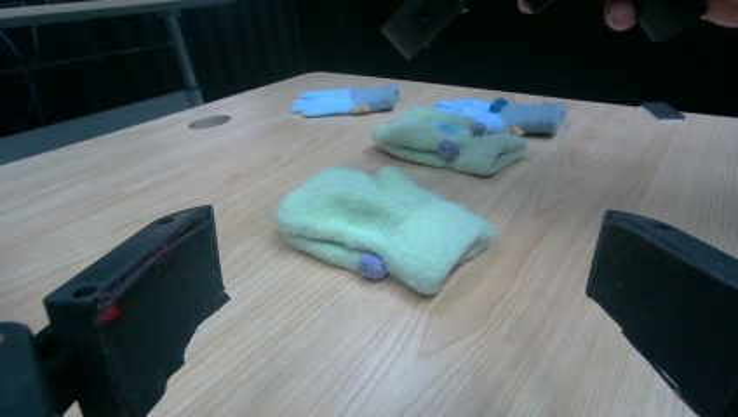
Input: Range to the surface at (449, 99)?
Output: about 0.449 m
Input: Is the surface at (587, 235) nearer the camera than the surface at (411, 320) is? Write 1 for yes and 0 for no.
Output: 0
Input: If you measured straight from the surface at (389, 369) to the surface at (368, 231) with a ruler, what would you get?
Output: about 0.072 m
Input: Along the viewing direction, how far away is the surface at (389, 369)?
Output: about 0.150 m
